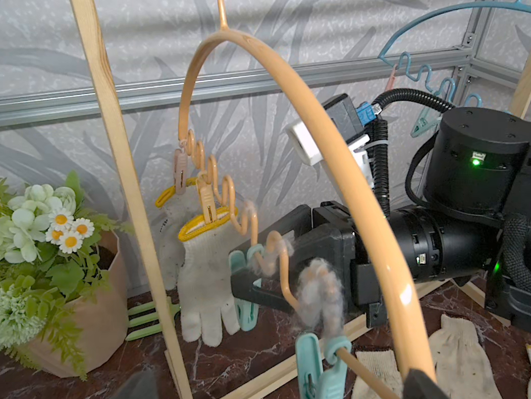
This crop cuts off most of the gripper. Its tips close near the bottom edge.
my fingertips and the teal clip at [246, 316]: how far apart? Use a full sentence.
The straight-line distance between the gripper tips and the teal clip at [246, 316] is 6.9 in.
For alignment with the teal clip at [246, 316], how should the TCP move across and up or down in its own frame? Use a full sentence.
It's 0.9 in left and 4.3 in down in the gripper's frame.
